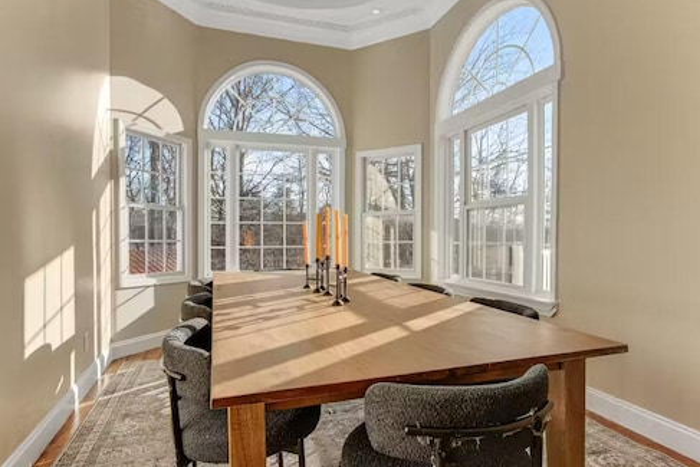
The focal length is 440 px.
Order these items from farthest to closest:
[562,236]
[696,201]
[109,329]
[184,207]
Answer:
[184,207]
[109,329]
[562,236]
[696,201]

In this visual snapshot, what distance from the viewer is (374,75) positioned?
5.38m

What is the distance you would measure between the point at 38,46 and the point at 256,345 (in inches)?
84.4

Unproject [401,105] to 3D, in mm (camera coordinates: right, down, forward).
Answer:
(610, -1498, 5197)

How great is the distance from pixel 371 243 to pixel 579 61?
315 centimetres

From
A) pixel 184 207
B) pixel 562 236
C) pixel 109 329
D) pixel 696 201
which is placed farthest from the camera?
pixel 184 207

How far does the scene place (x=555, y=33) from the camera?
10.1 ft

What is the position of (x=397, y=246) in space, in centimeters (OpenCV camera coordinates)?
(58, 16, 532)

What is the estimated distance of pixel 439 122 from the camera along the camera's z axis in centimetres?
478

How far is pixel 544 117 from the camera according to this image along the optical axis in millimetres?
3311

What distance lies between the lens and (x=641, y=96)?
97.0 inches

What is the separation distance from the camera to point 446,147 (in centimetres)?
477

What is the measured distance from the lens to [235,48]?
5.04 meters

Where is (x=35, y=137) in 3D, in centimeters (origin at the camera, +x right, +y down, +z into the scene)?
(-162, -49, 231)

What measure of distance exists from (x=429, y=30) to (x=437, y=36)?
0.76ft

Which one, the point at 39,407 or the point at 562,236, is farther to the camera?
the point at 562,236

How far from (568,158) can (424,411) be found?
262 centimetres

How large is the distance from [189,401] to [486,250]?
10.5 ft

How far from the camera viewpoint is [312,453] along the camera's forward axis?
225cm

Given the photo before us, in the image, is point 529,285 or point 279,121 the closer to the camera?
point 529,285

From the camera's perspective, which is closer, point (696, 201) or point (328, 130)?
point (696, 201)

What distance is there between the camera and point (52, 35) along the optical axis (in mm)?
2565

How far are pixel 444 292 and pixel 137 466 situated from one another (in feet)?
6.22
